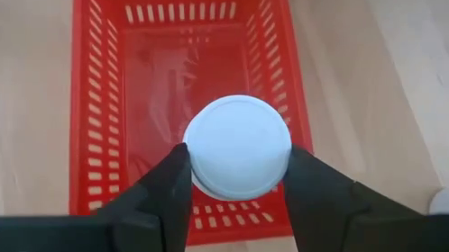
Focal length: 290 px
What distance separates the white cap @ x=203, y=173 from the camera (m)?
Around 0.096 m.
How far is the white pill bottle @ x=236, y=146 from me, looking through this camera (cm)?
Maybe 9.7 cm.
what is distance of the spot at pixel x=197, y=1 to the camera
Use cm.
It's about 18.6 cm away.
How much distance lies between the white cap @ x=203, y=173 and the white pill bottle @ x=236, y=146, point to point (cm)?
It comes to 1.4 cm.
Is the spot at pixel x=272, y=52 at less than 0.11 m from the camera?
No.
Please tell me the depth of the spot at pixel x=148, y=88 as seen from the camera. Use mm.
Estimated at 196 mm.
